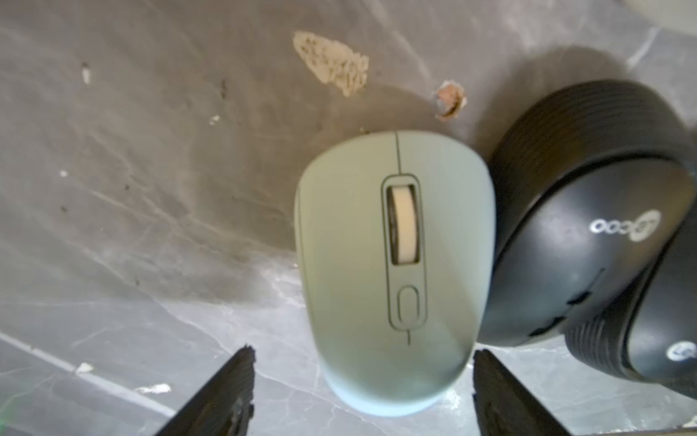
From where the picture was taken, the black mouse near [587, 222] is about 73 millimetres away.
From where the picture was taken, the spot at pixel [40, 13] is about 70 millimetres away.
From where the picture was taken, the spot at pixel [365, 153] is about 72 millimetres away.
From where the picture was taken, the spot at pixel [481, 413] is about 87 millimetres away.
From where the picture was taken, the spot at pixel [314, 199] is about 74 millimetres away.
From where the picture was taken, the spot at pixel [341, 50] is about 77 millimetres away.
